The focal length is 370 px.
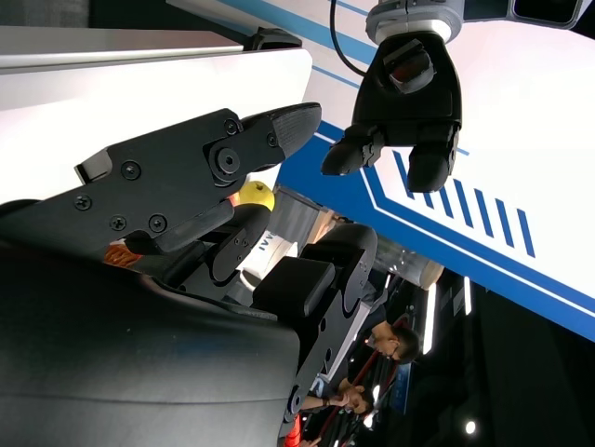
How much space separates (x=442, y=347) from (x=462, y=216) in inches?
146.63

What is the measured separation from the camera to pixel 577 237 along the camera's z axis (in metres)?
1.046

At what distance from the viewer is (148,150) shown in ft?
0.237

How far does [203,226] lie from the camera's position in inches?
3.38

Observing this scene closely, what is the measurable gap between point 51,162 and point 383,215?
1.142m

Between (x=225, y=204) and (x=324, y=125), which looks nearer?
(x=225, y=204)

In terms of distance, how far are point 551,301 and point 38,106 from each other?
1365 mm

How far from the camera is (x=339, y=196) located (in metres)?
1.340

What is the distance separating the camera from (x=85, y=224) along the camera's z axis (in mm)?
64

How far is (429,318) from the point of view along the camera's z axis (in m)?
4.911

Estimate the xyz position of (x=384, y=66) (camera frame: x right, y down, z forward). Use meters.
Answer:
(0.071, -0.135, 0.309)

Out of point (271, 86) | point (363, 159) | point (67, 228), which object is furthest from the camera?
point (271, 86)

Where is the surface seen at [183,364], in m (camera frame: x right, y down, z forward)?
(-0.020, 0.024, 0.064)

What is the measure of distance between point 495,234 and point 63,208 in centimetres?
127.4

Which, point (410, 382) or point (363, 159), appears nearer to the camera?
point (363, 159)

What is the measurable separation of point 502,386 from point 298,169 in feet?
9.750

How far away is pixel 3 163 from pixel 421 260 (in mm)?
1501

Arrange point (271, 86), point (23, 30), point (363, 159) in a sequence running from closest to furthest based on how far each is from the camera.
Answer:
point (23, 30) < point (363, 159) < point (271, 86)

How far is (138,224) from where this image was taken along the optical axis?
72 millimetres

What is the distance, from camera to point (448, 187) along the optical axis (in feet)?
3.778

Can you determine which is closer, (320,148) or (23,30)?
(23,30)

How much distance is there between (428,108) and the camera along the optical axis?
30.2 centimetres

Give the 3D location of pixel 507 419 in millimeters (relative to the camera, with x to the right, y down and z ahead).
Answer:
(1654, 1543, 2895)
